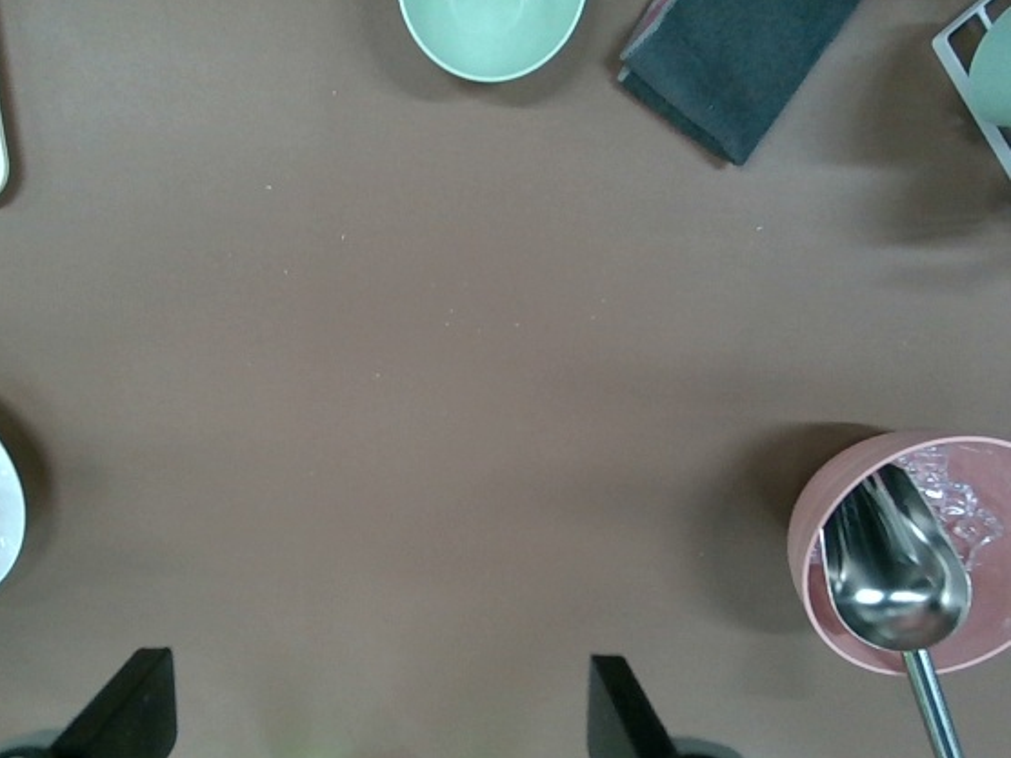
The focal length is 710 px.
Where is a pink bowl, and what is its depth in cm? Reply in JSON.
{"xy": [980, 460], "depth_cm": 55.0}
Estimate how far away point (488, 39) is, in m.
0.494
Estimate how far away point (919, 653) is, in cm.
53.1
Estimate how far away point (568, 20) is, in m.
0.475
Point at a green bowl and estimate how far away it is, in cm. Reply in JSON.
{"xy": [488, 28], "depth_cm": 49.3}
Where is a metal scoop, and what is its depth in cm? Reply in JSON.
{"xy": [899, 582], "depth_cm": 53.4}
